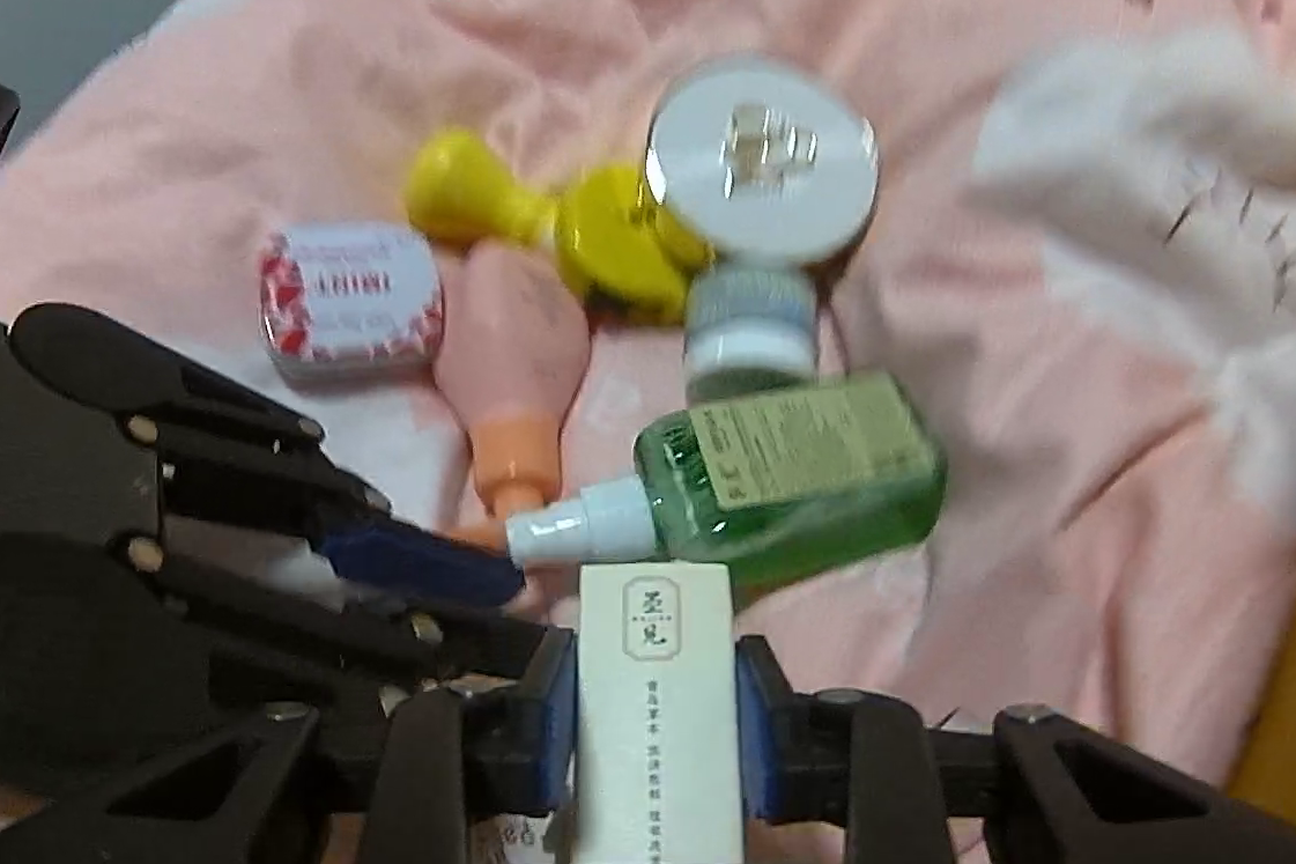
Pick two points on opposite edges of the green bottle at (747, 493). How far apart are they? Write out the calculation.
Real size ≈ 11.9 cm
Edge pixels: (507, 542), (942, 455)
Size in the image = sqrt((942 - 507)^2 + (542 - 455)^2) = 444 px
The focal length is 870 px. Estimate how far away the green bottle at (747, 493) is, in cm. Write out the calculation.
Depth = focal length * real size / size in the image = 870 * 11.9 / 444 = 23.3 cm
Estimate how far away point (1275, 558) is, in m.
0.18
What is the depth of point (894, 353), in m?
0.24
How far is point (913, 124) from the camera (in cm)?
24.9
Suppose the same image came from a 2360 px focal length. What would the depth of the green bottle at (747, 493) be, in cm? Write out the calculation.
Depth = focal length * real size / size in the image = 2360 * 11.9 / 444 = 63.3 cm
